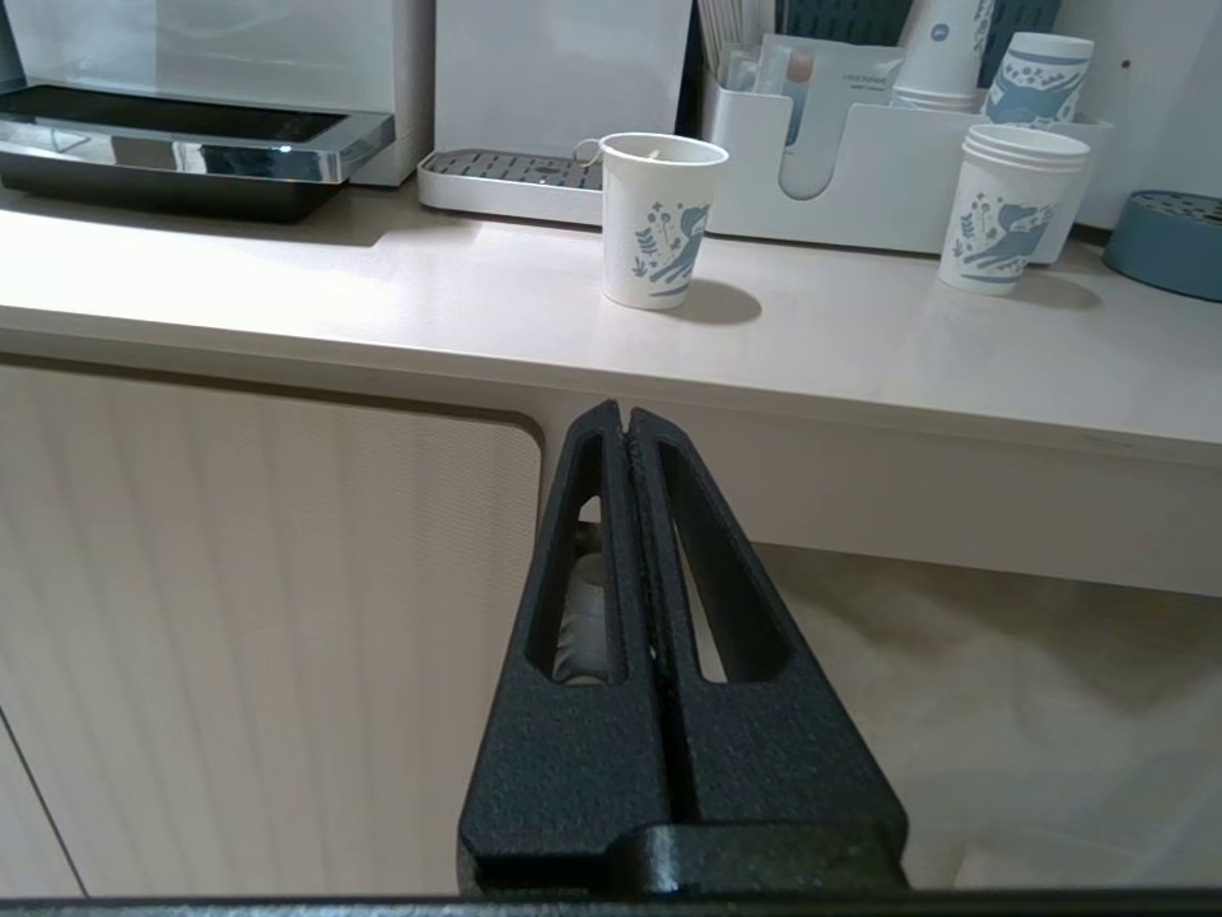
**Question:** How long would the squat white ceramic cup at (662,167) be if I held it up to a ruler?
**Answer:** About 109 millimetres, I think.

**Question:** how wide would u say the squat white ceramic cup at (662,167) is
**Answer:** I'd estimate 60 millimetres.

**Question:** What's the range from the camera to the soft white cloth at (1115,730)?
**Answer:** Close to 693 millimetres.

